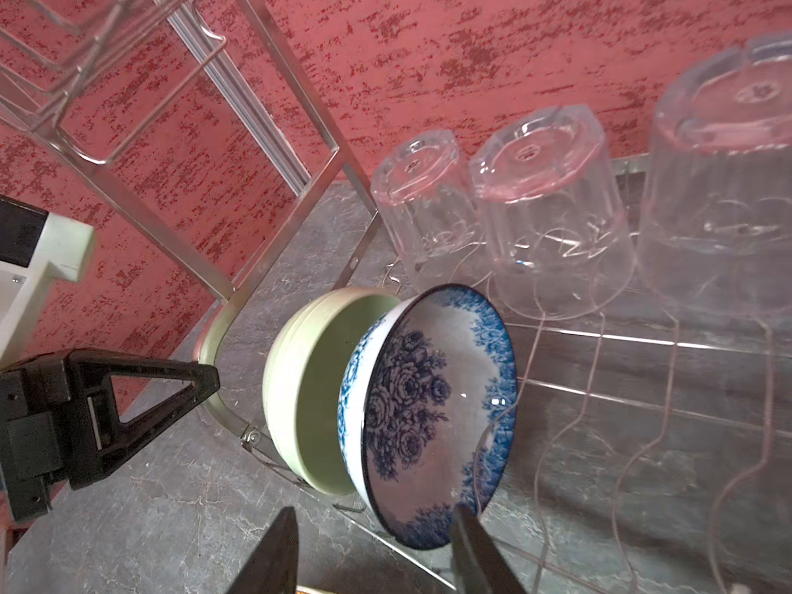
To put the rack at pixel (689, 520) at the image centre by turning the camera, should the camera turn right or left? right
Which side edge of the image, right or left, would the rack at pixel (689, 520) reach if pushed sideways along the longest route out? left
